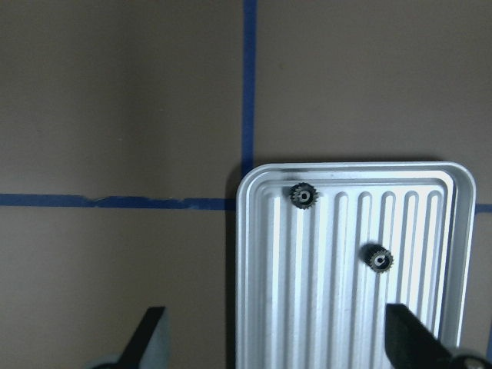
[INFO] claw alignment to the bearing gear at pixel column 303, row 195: right: 3cm; up: 4cm
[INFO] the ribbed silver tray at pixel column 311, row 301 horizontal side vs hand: right
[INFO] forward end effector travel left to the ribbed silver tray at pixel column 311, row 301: 15cm
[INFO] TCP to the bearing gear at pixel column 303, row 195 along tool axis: 13cm
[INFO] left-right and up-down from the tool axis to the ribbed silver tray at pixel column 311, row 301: right: 4cm; down: 6cm
